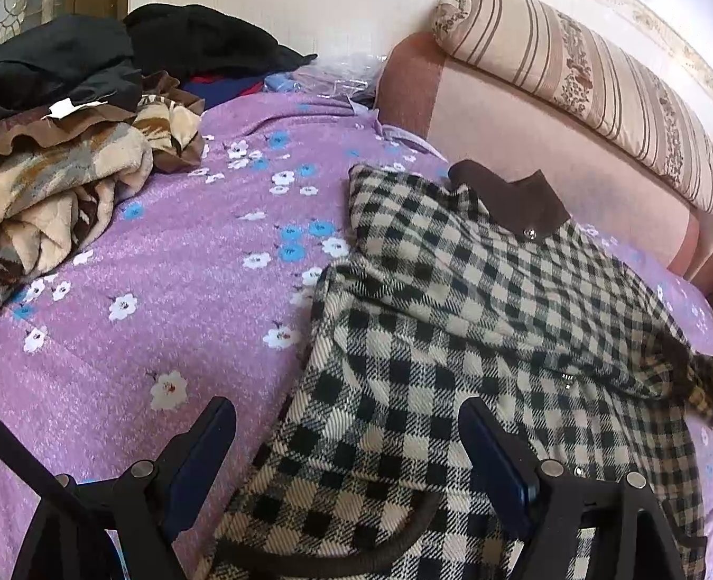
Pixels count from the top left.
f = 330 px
Depth reading at pixel (588, 381) (cm)?
21.7 centimetres

Give the depth of pixel (580, 94) relative to the camera. Report lengths in cm.
38.2 centimetres

Between pixel (333, 391) and pixel (398, 124), what's closest to the camera?
Pixel (333, 391)

nearer the camera? pixel (582, 210) or pixel (340, 459)
Pixel (340, 459)

Depth to pixel (376, 568), please. Report lengths in cm.
11.3 centimetres

